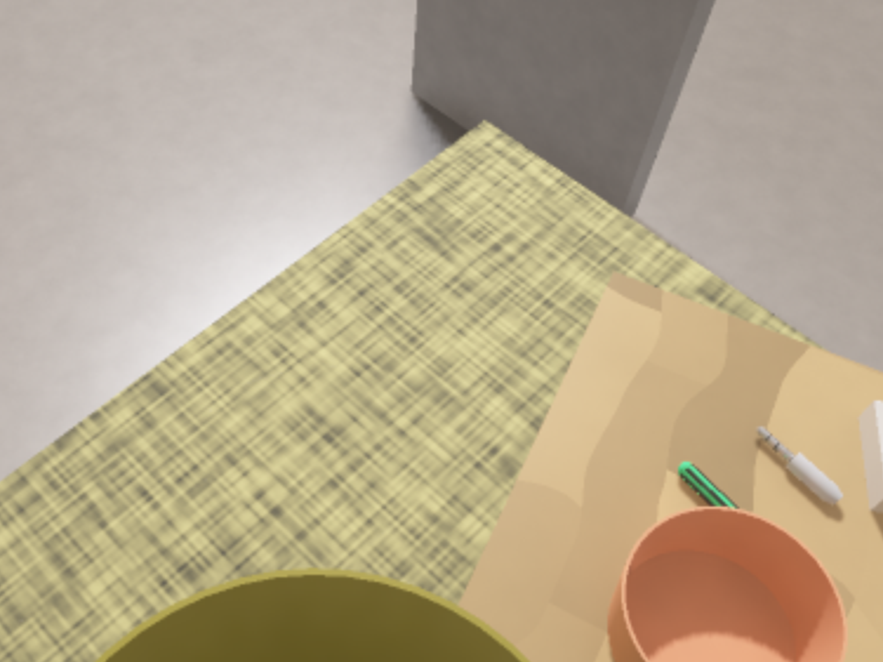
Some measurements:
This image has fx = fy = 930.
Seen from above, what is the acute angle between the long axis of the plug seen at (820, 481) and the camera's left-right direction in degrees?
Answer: 50
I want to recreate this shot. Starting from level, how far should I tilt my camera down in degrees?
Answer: 54
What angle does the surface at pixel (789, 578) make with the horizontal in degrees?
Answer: 85
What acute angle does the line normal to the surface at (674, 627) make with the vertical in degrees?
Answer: 0
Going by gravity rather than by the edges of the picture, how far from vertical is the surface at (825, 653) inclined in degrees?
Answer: 5
